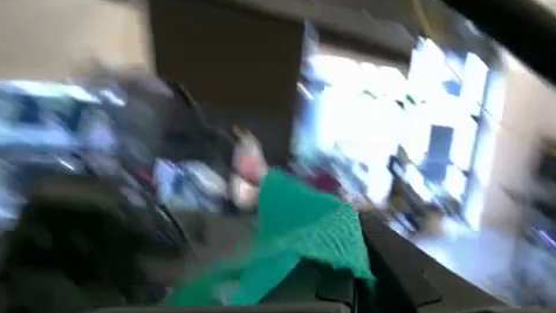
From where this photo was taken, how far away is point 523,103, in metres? Approx. 3.41 m.
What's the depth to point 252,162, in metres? Approx. 3.34 m.
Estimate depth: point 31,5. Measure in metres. Approx. 2.75 m.
